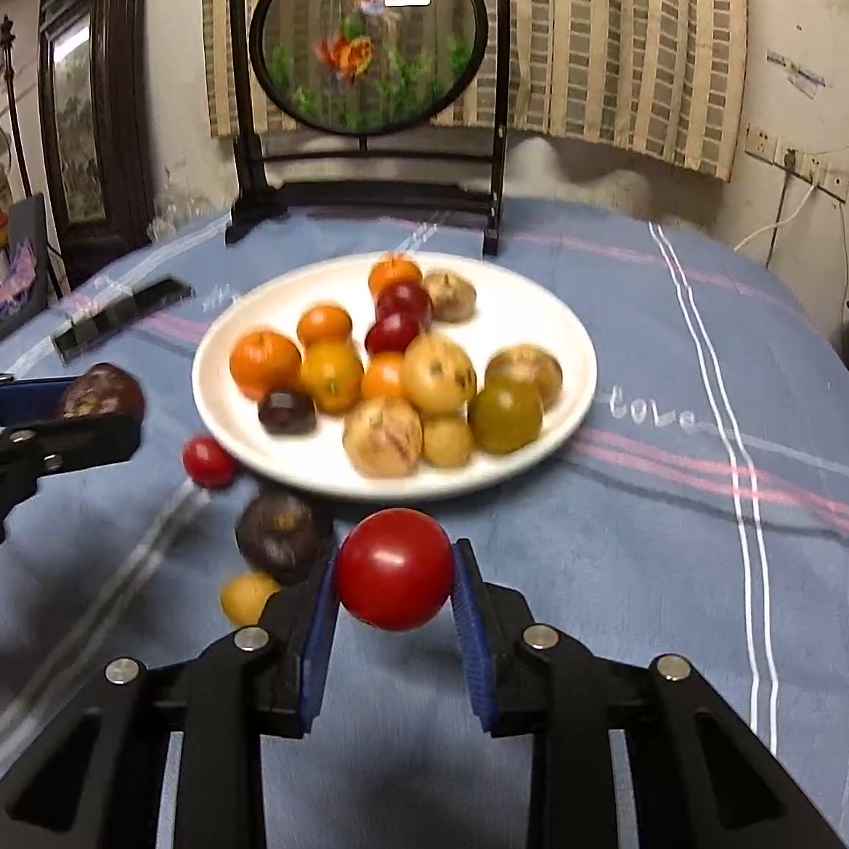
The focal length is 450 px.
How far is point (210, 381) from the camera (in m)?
0.259
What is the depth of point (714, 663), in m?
0.143
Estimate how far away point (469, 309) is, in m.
0.326
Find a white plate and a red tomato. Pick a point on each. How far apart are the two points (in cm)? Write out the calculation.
White plate: at (514, 309), depth ≈ 32.2 cm
Red tomato: at (393, 564), depth ≈ 10.3 cm
Offset across the image ≈ 15.7 cm
Depth offset = 32.2 − 10.3 = 21.9 cm
Total distance = √(offset across the image² + depth offset²) = √(15.7² + 21.9²) = 26.9 cm
